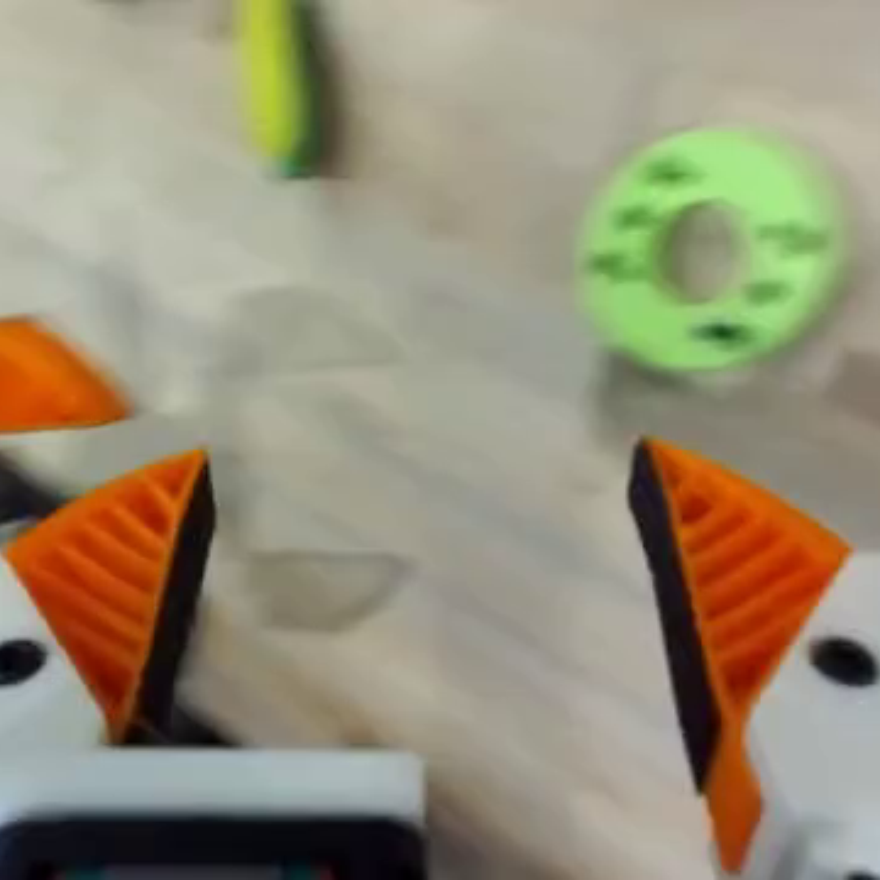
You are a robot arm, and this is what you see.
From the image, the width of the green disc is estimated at 9 centimetres.
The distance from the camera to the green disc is 32 centimetres.
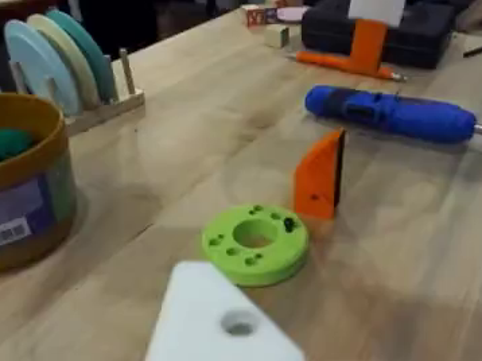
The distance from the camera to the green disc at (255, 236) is 43 centimetres.
